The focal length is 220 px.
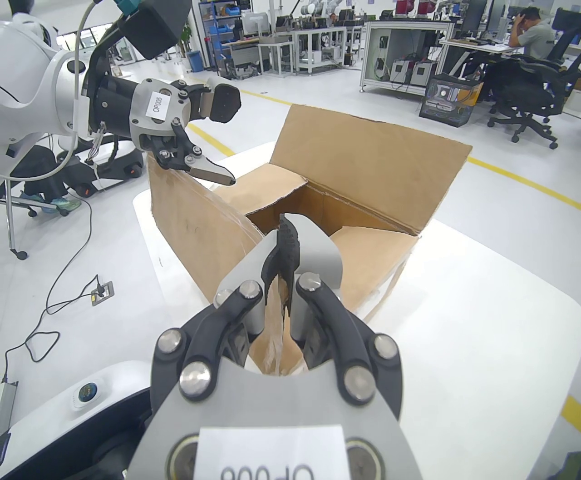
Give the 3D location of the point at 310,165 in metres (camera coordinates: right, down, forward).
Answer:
(0.044, -0.112, 0.373)

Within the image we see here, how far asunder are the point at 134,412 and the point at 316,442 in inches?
30.03

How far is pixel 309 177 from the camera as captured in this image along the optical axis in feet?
1.228

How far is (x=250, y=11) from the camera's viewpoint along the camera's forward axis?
4.654 m

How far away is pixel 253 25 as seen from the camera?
4.322m

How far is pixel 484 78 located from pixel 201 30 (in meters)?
5.777

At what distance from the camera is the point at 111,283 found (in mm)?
1195

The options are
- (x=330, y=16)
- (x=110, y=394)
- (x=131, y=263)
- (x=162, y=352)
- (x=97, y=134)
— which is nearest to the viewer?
(x=162, y=352)

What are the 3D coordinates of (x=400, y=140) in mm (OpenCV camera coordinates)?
(151, -118, 278)

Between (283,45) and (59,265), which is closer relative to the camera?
(59,265)

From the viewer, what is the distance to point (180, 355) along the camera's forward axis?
66 millimetres

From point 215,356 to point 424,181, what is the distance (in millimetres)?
293

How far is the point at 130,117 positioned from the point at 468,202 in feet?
5.952

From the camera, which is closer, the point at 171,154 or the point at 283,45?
the point at 171,154

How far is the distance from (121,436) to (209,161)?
29.62 inches

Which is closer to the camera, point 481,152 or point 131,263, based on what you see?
point 131,263

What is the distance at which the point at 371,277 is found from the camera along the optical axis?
0.229 meters

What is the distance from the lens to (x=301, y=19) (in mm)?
3968

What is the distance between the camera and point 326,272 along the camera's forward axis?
3.72 inches

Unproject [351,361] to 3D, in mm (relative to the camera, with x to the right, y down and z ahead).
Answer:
(19, 38, 62)

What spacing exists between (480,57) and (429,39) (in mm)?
895

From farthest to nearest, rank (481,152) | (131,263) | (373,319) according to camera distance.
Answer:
(481,152) → (131,263) → (373,319)

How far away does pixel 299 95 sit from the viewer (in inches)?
131.28
